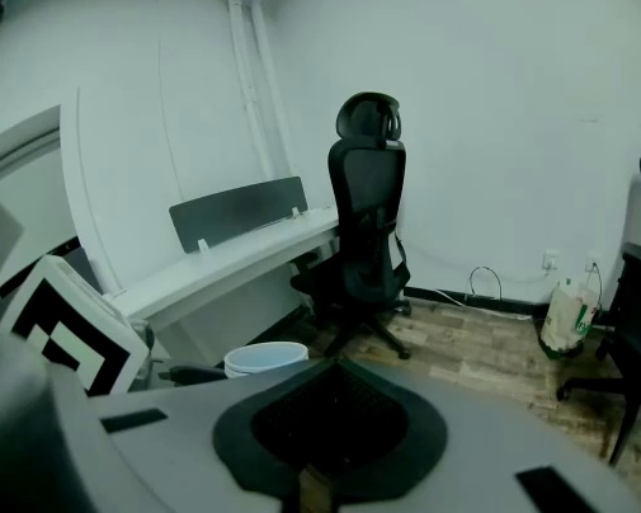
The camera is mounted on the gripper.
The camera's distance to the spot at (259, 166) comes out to 47.6 inches.
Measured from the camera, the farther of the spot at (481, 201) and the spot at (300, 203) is the spot at (300, 203).
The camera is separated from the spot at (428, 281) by 46.6 inches.
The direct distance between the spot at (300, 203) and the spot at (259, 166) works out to 14.5 inches.
